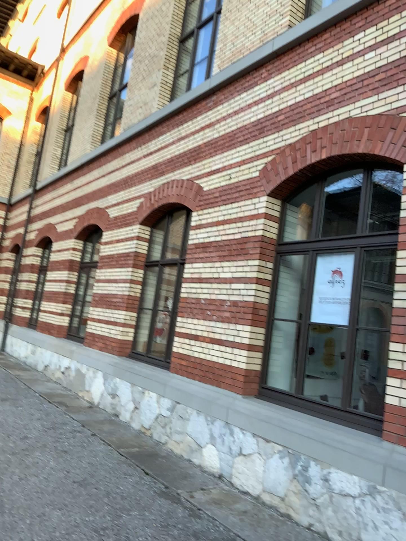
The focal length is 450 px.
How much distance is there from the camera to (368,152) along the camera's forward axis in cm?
425

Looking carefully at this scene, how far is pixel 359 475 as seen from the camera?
3557 mm

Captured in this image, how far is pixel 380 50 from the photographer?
4.27 metres

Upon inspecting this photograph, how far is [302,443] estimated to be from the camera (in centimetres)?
405

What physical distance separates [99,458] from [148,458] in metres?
0.53

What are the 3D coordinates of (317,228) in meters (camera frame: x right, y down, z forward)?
(1.27, -0.40, 4.93)

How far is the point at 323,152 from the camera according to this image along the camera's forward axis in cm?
467

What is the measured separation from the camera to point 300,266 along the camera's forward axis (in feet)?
16.0

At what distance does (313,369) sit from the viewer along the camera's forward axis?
469 cm

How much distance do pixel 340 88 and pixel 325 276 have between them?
1950 millimetres

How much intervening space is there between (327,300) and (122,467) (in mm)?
2764

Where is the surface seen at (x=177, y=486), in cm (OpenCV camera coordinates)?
(-24, 214, 432)

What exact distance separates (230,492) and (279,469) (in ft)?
1.76

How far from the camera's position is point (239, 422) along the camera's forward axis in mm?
4746

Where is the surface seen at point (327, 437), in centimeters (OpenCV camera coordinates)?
(108, 149, 387)

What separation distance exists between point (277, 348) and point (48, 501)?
2.65 meters

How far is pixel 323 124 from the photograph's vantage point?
4.73 m
